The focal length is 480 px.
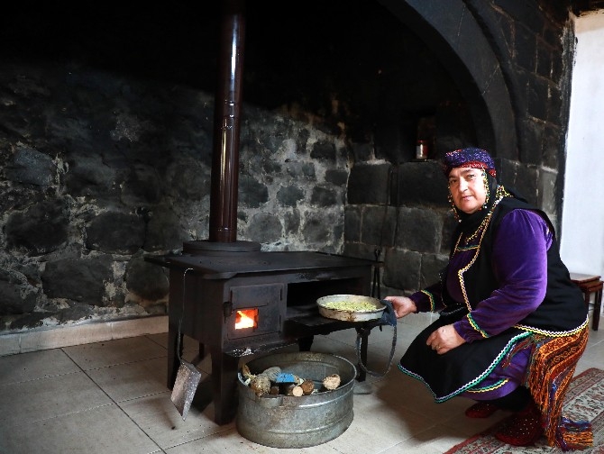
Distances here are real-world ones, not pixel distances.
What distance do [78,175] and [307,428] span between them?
6.85 ft

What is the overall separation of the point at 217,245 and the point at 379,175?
198 centimetres

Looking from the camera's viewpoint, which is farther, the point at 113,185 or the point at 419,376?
the point at 113,185

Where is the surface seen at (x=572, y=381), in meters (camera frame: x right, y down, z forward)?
(1.43, 0.81, 2.51)

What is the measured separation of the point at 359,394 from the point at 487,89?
213 cm

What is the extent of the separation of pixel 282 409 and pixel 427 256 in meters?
2.22

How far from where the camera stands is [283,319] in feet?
6.89

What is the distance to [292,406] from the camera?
176 cm

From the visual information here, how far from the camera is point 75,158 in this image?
290 cm

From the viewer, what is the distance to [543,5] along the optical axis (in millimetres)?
3691

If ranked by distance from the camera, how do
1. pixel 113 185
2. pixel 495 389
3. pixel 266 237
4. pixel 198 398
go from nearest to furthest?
pixel 495 389 → pixel 198 398 → pixel 113 185 → pixel 266 237

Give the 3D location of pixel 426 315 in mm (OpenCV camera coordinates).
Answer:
(959, 682, 3664)

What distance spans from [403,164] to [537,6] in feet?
5.06

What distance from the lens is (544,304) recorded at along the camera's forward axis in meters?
1.83

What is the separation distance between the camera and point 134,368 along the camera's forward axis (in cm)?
255

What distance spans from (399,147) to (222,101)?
5.81 feet

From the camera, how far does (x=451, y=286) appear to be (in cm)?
211

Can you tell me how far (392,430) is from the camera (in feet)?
6.48

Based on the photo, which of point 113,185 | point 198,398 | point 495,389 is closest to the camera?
point 495,389

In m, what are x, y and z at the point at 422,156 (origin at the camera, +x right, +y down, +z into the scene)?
(0.94, -0.55, 3.73)

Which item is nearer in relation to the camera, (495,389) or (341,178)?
(495,389)

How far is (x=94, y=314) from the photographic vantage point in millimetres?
3045
